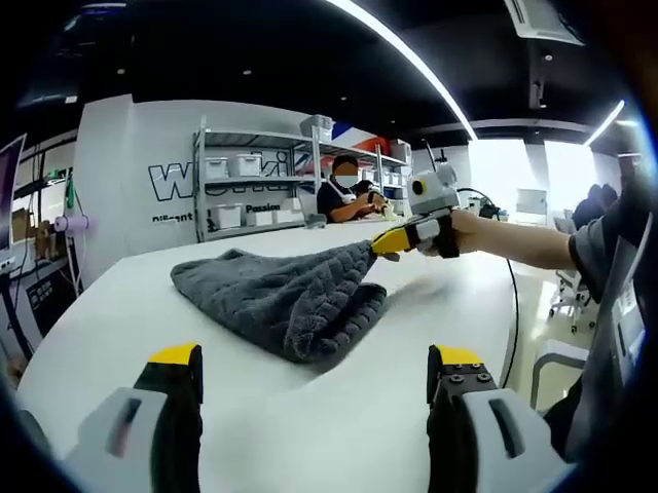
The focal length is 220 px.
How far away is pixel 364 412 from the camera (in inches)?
4.54

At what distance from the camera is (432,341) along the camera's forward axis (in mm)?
184

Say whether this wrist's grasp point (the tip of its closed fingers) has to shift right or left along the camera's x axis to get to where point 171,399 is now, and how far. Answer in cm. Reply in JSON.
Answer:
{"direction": "left", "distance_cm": 5.3}

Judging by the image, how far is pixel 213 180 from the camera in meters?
2.095

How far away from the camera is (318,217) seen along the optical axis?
4.441ft

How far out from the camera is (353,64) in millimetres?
2394

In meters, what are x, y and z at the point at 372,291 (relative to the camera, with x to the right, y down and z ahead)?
(0.061, 0.051, 0.263)

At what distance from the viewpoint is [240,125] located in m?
2.857

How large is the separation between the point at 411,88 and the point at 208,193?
4.039 meters

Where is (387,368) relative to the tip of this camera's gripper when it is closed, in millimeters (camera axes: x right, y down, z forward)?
(56, 50, 35)

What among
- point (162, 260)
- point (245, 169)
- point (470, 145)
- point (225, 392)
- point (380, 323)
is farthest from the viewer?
point (470, 145)

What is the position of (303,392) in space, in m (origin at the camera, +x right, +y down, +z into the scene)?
(-0.015, 0.108, 0.138)

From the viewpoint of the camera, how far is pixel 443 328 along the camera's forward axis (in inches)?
7.94

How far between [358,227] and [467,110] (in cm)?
498.0

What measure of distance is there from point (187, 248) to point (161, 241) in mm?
2001

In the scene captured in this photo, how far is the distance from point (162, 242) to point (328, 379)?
300.2cm

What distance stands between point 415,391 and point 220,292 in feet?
0.809

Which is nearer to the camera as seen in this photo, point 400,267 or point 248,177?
point 400,267

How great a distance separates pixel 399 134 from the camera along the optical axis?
529.0 cm

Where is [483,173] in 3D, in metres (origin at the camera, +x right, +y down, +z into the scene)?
(4.468, -2.151, 4.572)

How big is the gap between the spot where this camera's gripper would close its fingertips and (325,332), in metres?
0.068

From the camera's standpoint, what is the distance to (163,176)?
218.7 centimetres

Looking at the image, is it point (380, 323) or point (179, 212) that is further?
point (179, 212)

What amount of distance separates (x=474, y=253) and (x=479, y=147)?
6.386 m

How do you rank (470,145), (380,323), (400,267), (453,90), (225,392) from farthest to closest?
(470,145) → (453,90) → (400,267) → (380,323) → (225,392)

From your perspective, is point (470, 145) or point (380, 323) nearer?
point (380, 323)

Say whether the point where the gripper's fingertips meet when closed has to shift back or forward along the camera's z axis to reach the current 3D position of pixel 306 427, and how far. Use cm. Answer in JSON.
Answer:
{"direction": "back", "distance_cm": 1.9}
